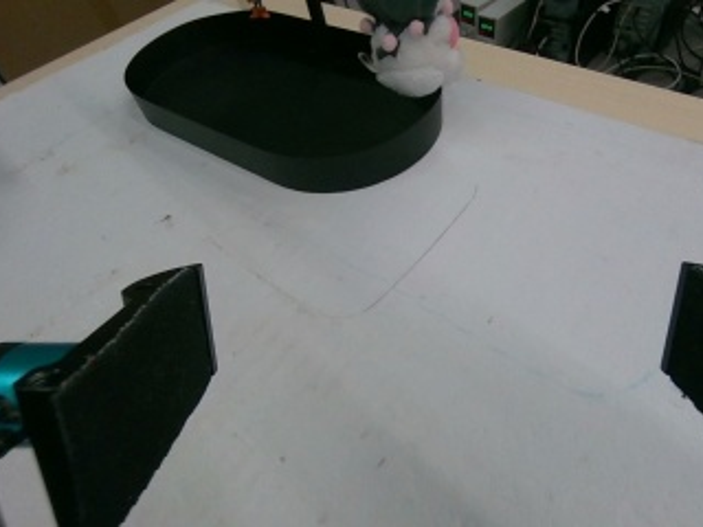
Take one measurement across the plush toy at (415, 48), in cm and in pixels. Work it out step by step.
Actual size ≈ 5.9 cm
Edge pixels: (372, 48), (458, 48)
Apparent size = 458 − 372 = 86 px
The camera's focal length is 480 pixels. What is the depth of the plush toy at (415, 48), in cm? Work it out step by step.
Distance = focal length × actual size / apparent size = 480 × 5.9 / 86 = 32.9 cm
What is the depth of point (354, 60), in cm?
41.4
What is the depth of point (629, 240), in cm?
26.7
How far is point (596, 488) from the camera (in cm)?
19.0
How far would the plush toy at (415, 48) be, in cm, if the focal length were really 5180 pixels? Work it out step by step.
Distance = focal length × actual size / apparent size = 5180 × 5.9 / 86 = 355.4 cm
